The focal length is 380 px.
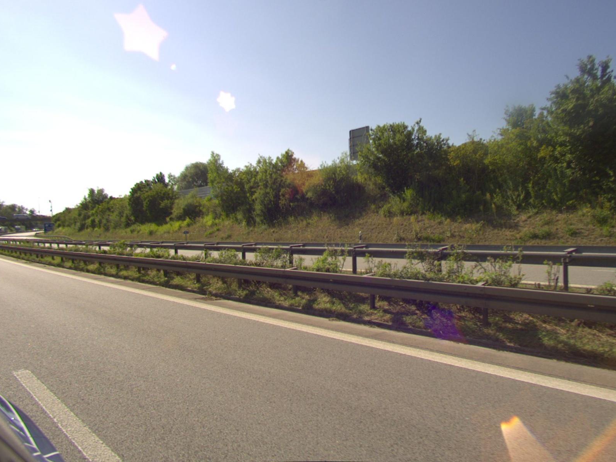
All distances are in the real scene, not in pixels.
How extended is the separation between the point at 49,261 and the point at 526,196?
28258mm

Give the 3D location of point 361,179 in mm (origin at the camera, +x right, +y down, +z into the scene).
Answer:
(4776, -4401, 33994)

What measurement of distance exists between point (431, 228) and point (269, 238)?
14.9 m

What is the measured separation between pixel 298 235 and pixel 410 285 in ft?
88.6

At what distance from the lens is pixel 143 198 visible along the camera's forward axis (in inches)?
2384

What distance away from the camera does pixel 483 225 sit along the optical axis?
22177mm

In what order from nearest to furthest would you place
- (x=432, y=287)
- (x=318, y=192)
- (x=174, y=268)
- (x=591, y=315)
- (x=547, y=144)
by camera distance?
1. (x=591, y=315)
2. (x=432, y=287)
3. (x=174, y=268)
4. (x=547, y=144)
5. (x=318, y=192)

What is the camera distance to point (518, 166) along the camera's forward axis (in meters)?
23.4

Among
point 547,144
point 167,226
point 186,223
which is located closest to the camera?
point 547,144

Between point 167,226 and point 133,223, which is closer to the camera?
point 167,226

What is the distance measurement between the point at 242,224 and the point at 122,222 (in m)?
36.3

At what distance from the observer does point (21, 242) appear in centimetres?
3314

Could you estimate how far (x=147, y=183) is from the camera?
6600cm

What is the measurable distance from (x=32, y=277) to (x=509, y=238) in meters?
22.4

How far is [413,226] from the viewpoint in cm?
2542

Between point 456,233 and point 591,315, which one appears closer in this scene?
point 591,315

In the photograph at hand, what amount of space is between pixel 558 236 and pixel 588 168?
4.01 meters

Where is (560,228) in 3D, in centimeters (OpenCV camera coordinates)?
(1292, -14, 1907)

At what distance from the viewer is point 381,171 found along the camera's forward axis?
29.7m

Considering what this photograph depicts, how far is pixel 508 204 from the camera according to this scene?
22.4 meters

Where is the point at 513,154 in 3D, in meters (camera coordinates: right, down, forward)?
(12.57, -4.56, 22.93)

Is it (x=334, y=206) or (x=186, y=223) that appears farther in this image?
(x=186, y=223)

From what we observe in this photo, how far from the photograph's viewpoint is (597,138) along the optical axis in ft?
60.7
